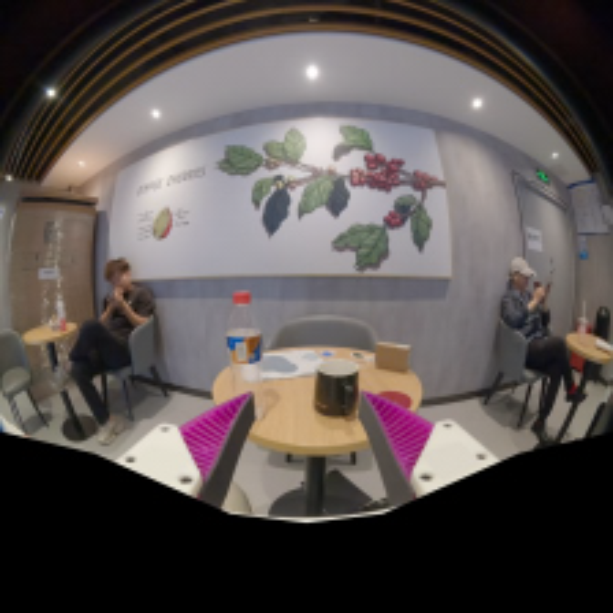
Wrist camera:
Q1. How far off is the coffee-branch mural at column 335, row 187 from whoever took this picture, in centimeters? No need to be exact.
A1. 148

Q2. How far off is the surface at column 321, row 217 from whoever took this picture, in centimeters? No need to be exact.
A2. 152

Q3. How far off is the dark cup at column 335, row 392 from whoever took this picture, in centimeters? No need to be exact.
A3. 44

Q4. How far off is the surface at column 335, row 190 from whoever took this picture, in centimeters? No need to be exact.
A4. 148

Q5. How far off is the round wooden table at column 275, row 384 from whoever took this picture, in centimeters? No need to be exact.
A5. 60

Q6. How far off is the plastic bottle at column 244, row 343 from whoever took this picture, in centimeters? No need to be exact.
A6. 39

